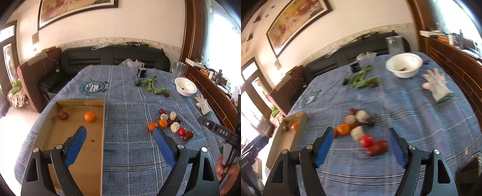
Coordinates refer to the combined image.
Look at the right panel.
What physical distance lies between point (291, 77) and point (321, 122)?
1.670 metres

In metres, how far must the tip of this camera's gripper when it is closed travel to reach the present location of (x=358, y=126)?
0.111

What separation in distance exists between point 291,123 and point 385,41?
4.423 ft

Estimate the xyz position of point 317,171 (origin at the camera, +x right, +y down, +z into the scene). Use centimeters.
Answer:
(-11.3, 17.8, 18.0)

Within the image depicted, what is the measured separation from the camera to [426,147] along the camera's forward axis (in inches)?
5.65

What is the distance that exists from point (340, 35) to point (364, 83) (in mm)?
1381

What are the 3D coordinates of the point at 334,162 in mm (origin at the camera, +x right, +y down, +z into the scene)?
(-64, 144, 191)

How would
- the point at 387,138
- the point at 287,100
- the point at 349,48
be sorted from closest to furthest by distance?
1. the point at 387,138
2. the point at 349,48
3. the point at 287,100

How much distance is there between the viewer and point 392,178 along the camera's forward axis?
4.97 inches

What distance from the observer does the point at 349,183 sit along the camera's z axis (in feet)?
0.469

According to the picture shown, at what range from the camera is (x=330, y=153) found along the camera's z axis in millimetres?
213

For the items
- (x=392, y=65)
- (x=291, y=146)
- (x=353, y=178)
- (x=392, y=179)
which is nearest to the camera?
(x=392, y=179)

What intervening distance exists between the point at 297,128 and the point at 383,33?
4.610ft

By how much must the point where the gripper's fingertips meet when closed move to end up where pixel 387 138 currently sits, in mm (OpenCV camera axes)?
(61, 43, 68)

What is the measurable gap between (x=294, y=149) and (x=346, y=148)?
7.80 inches

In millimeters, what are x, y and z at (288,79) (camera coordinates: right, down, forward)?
(-1329, -465, 1302)

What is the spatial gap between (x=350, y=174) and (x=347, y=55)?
1.367 m

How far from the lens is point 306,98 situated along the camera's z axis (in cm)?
51.3

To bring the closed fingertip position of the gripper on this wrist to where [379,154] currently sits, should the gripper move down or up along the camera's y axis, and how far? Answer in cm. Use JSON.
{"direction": "down", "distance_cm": 7.0}

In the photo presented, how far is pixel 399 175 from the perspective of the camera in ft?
0.415

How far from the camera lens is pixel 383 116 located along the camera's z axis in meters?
0.242

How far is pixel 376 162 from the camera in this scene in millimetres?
163

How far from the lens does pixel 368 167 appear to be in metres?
0.160

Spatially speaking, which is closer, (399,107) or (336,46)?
(399,107)

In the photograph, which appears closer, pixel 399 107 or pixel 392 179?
pixel 392 179

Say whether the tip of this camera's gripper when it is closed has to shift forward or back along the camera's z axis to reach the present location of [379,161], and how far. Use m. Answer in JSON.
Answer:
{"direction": "forward", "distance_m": 0.035}

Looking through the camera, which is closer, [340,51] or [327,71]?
[340,51]
